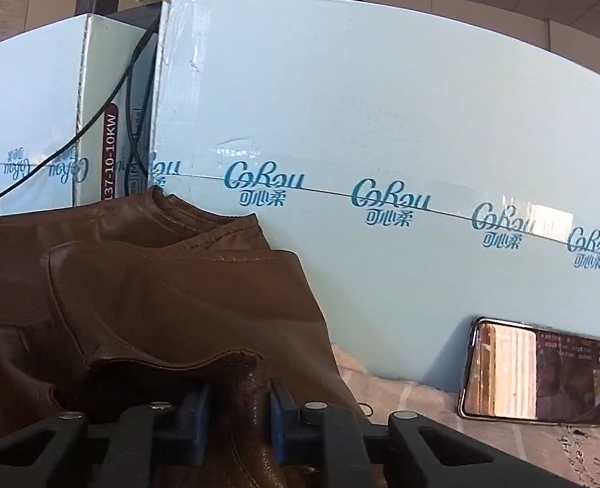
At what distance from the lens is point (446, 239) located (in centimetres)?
26.9

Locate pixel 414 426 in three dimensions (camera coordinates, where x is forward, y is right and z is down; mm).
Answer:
(79, 26, 38)

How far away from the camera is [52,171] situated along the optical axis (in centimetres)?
30.7

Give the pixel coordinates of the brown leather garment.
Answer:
(117, 320)

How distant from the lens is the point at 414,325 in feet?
0.934

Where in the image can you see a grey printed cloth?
(522,452)

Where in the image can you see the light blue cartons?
(385,133)

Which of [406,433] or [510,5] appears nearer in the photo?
[406,433]

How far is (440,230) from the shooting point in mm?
268

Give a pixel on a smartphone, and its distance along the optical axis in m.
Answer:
(536, 377), 0.266 m

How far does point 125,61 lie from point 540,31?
3860mm

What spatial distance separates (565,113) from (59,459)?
12.93 inches

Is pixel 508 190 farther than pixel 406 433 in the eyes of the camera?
Yes

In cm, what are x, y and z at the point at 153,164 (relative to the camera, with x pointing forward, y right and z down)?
(27.5, -10.2, -5.8)

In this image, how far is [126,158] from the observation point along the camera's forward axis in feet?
1.103

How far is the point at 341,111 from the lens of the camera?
256 millimetres

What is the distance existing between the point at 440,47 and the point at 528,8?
3757 millimetres

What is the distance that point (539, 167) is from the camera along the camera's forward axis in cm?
25.1

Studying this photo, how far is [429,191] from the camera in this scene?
263 millimetres

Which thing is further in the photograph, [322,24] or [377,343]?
[377,343]

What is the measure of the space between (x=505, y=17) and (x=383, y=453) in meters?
3.963
